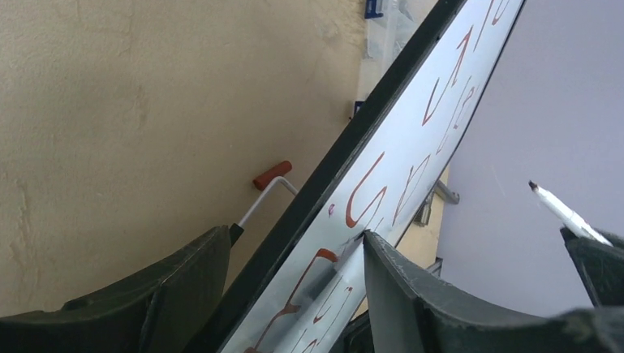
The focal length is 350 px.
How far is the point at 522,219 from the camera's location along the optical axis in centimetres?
67.5

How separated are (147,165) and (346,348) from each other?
379 millimetres

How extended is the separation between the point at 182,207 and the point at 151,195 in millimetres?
26

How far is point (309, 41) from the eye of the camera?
32.7cm

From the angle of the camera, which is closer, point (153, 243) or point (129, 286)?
point (129, 286)

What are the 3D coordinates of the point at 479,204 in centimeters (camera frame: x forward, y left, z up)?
(72.3, -35.1, -5.9)

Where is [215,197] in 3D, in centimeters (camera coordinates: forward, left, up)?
(26.8, 7.4, -1.6)

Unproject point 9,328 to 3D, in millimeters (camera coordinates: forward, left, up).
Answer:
(42, 37, -18)

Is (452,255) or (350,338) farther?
(452,255)

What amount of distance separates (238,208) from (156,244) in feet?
0.239

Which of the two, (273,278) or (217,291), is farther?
(217,291)

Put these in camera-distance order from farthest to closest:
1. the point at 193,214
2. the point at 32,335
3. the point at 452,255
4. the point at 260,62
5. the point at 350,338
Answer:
1. the point at 452,255
2. the point at 350,338
3. the point at 260,62
4. the point at 193,214
5. the point at 32,335

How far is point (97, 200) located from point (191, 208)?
65 mm

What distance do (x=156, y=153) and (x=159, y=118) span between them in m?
0.023

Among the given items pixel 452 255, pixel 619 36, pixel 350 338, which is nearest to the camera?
pixel 350 338

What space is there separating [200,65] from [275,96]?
0.252 feet

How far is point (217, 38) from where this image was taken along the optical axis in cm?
24.9

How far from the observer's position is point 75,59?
0.601 feet

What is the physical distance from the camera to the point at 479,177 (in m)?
0.722

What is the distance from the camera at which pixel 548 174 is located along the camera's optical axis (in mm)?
647

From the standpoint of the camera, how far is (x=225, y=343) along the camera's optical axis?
91mm

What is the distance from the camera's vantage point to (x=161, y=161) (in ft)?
0.753

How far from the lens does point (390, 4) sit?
1.285ft
